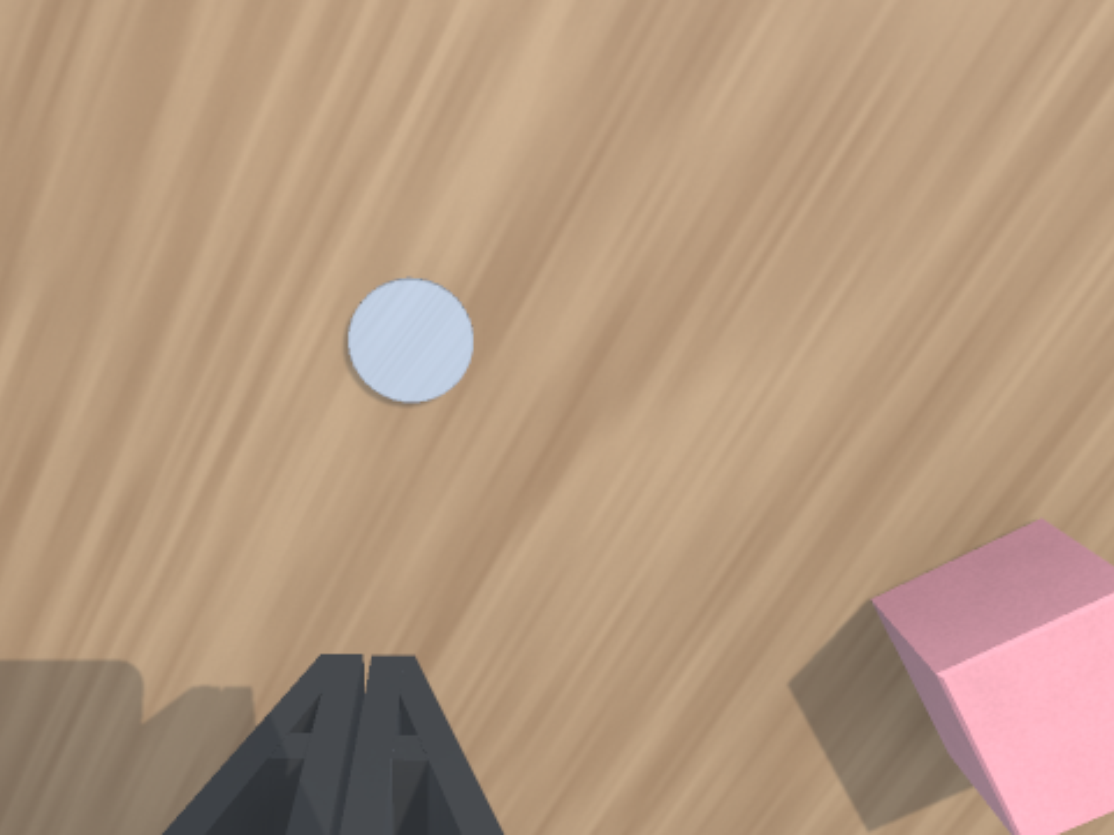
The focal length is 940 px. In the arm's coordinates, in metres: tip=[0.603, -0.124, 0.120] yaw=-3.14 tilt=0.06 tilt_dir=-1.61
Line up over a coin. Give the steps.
Coin: pixel (411, 339)
Where the gripper would land: (402, 504)
Error right in the picture ≈ 0.002 m
Error up in the picture ≈ 0.028 m
Picture right, in the arm's axes = (cos(yaw), sin(yaw)) = (cos(-3.14), sin(-3.14)) = (-1.000, -0.002)
Picture up, in the arm's axes = (-sin(yaw), cos(yaw)) = (0.002, -1.000)
Move = error right × picture right + error up × picture up = 0.002 × (-1.000, -0.002) + 0.028 × (0.002, -1.000) = (-0.002, -0.028) m
New position = tip + move = (0.603, -0.124) + (-0.002, -0.028) = (0.601, -0.152) m
Distance to move = √((-0.002)² + (-0.028)²) = 0.028 m
Lined up before moving (within 0.02 m)? 0.028 ≥ 0.02, so no
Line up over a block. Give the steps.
Block: pixel (1043, 678)
Where the gripper would land: (402, 504)
Error right in the picture ≈ 0.092 m
Error up in the picture ≈ -0.015 m
Picture right, in the arm's axes = (cos(yaw), sin(yaw)) = (cos(-3.14), sin(-3.14)) = (-1.000, -0.002)
Picture up, in the arm's axes = (-sin(yaw), cos(yaw)) = (0.002, -1.000)
Move = error right × picture right + error up × picture up = 0.092 × (-1.000, -0.002) + (-0.015) × (0.002, -1.000) = (-0.092, 0.015) m
New position = tip + move = (0.603, -0.124) + (-0.092, 0.015) = (0.511, -0.109) m
Distance to move = √((-0.092)² + 0.015²) = 0.093 m
Lined up before moving (within 0.02 m)? 0.093 ≥ 0.02, so no
